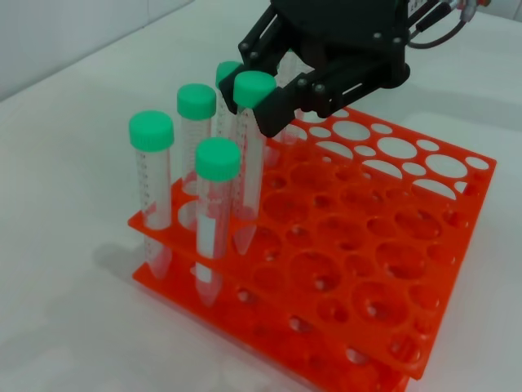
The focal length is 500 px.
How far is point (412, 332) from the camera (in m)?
0.228
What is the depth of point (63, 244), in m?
0.321
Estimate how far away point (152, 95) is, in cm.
47.1
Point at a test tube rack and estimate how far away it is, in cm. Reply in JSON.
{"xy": [338, 293], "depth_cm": 24.4}
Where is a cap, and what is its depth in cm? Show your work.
Location: (151, 128)
Opposite edges: (129, 132), (173, 130)
Size in pixels = √((173 − 129)² + (132 − 130)²) = 44 px
Real size ≈ 2.0 cm
Depth = focal length × real size ÷ size in pixels = 500 × 2.0 ÷ 44 = 22.7 cm
